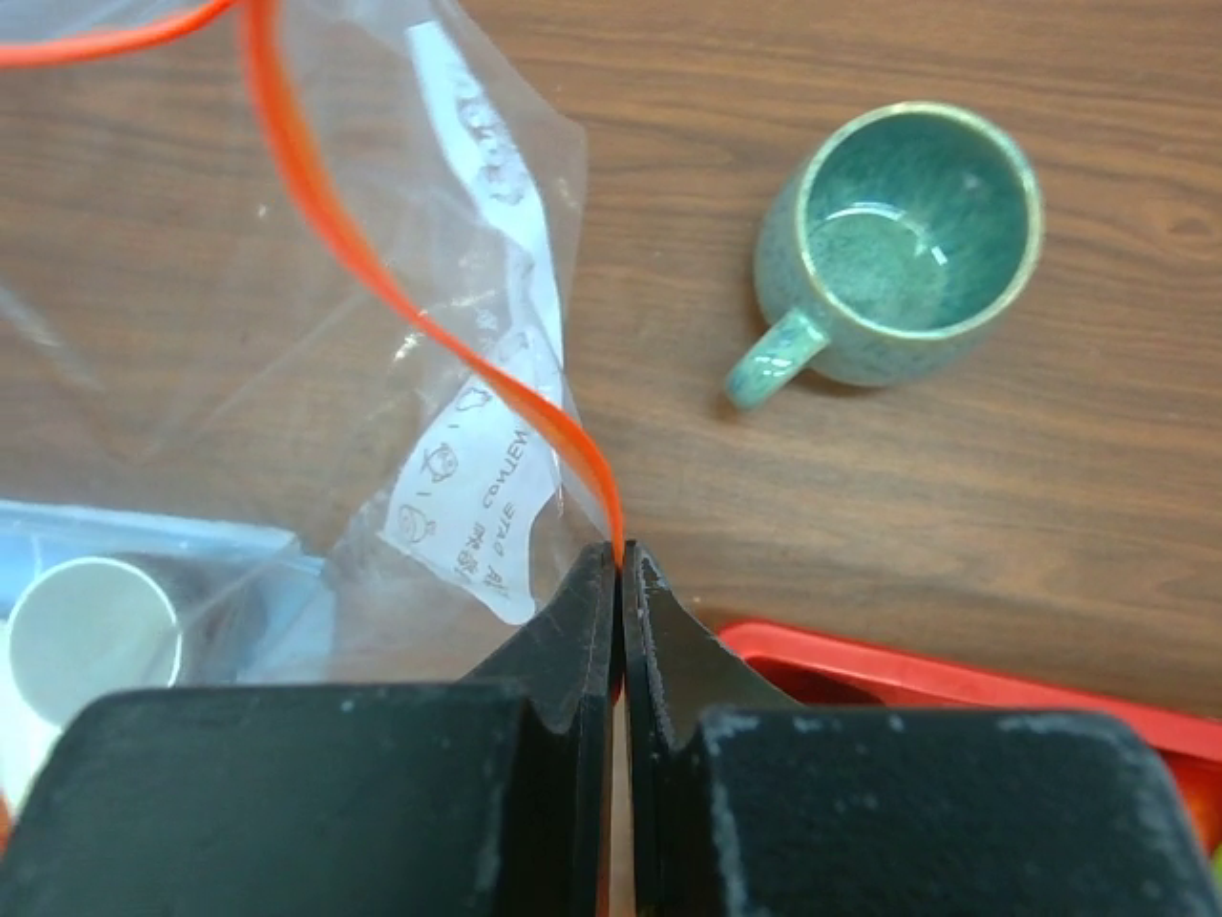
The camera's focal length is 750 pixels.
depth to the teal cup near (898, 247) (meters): 0.35
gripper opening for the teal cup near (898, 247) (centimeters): 11
